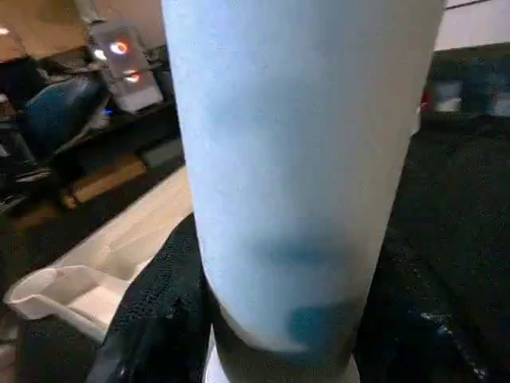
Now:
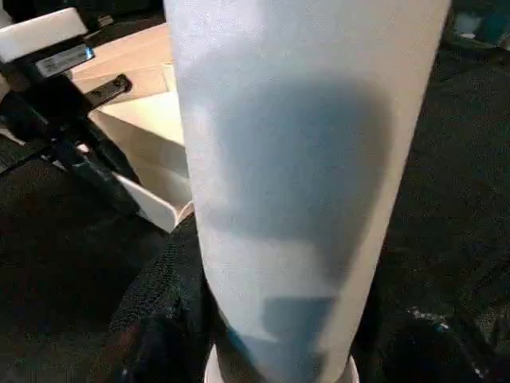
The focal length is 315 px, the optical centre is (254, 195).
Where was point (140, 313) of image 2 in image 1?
on the gripper
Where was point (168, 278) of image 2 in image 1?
on the gripper
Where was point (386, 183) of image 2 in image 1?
on the gripper
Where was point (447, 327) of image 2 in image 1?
on the gripper
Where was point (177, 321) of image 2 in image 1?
on the gripper
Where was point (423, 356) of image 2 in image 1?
on the gripper
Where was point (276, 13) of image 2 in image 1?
out of view
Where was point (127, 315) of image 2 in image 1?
on the gripper
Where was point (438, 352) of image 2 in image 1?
on the gripper
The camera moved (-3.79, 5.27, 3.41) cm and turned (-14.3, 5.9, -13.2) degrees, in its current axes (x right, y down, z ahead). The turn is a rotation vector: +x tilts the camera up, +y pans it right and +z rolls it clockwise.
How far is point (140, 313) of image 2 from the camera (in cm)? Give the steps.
Match in image 1: it moves with the camera, so can't triangulate
Depth ≈ 6.1 cm
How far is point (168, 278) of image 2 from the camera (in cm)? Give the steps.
Match in image 1: it moves with the camera, so can't triangulate
Depth ≈ 6.9 cm
